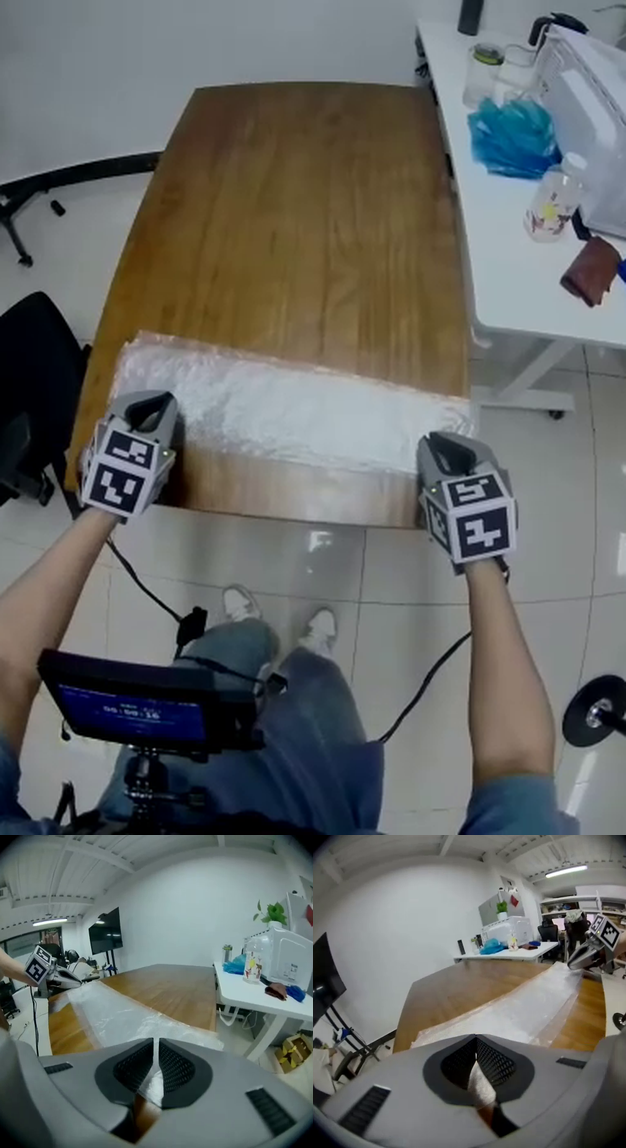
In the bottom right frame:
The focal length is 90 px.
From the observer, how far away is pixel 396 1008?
1.103m

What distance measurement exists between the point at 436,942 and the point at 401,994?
843 mm

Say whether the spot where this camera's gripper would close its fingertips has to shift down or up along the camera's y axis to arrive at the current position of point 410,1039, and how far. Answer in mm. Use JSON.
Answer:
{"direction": "down", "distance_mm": 58}

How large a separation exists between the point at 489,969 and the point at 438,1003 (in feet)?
0.927

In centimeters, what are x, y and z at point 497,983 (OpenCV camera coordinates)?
(8.8, -2.4, 28.4)

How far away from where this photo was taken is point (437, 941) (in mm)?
1112

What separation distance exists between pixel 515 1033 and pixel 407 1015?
0.989 ft

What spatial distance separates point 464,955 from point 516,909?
1.065 meters

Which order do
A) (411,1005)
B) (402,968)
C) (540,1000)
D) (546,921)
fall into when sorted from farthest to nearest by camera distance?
(546,921) > (402,968) > (411,1005) > (540,1000)

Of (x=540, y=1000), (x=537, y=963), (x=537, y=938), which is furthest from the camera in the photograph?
(x=537, y=938)

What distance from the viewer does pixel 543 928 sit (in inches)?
56.12

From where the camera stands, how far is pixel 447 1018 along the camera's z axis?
0.210m

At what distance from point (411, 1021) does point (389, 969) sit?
45.27 inches

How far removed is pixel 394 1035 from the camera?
1.134m

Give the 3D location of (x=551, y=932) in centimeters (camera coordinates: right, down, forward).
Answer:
(172.1, -124.2, 133.4)

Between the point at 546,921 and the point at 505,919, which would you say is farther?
the point at 546,921

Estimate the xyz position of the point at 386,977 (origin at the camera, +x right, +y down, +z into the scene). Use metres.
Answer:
(-1.051, -0.173, 0.931)

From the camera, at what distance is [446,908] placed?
0.994m

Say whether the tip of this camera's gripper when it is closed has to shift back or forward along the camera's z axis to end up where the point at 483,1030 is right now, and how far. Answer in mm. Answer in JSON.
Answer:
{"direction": "forward", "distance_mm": 44}

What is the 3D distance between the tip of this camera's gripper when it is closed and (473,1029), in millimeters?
58

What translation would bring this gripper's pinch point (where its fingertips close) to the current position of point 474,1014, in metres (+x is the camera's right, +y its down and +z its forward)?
(0.000, 0.001, 0.085)

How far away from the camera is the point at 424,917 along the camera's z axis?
3.001ft

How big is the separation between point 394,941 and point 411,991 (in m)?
0.932

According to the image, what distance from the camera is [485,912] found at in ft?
3.716

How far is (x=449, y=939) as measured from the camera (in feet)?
3.848

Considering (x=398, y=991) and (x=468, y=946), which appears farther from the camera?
(x=468, y=946)

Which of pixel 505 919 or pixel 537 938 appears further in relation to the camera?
pixel 537 938
